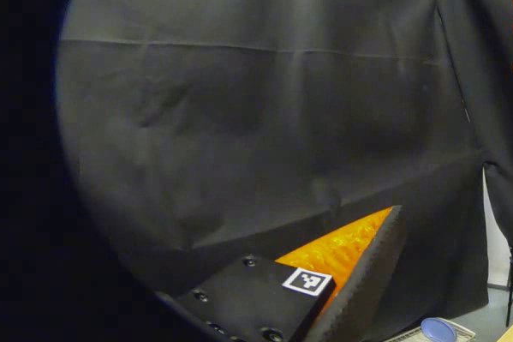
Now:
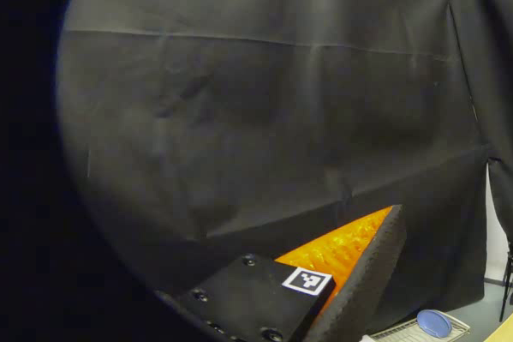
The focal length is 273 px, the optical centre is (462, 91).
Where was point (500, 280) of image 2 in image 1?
[504, 285]
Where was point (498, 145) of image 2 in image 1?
[493, 148]
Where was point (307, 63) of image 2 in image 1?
[290, 68]
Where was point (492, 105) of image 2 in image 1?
[485, 108]
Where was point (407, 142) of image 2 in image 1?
[398, 148]
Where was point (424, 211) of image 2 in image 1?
[419, 218]
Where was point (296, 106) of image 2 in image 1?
[279, 113]
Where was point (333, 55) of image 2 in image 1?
[316, 60]
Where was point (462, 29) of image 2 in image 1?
[451, 31]
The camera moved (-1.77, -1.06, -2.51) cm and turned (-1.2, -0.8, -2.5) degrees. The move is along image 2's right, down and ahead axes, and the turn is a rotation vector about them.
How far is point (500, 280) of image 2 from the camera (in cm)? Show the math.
Match in image 1: (504, 285)
Lens distortion: too large to triangulate
Depth by eye ≈ 116.5 cm
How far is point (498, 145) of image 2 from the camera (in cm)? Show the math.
Match in image 1: (493, 148)
Lens distortion: too large to triangulate
Depth by eye ≈ 115.6 cm
